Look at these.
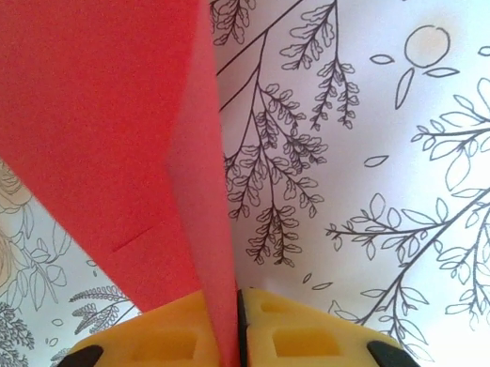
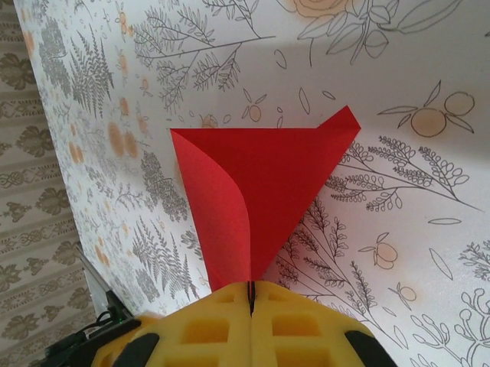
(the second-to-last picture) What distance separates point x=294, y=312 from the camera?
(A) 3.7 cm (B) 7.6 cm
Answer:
(B)
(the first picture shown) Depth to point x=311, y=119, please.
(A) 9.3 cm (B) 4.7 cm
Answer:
(A)
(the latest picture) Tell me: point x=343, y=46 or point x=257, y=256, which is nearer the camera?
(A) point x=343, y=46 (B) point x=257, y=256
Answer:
(B)
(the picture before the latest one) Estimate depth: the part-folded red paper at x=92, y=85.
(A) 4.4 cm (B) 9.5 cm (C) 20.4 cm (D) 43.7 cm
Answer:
(B)
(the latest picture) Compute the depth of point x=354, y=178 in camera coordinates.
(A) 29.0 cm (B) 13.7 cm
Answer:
(B)
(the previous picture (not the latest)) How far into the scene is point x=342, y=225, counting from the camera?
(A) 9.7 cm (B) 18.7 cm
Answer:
(A)
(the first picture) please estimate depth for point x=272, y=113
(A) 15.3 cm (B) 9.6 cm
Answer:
(B)
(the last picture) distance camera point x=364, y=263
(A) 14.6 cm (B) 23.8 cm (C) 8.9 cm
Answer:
(A)
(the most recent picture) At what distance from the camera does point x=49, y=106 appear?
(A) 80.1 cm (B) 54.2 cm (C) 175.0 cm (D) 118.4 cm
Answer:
(B)
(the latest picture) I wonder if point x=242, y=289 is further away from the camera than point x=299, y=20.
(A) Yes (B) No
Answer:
(B)
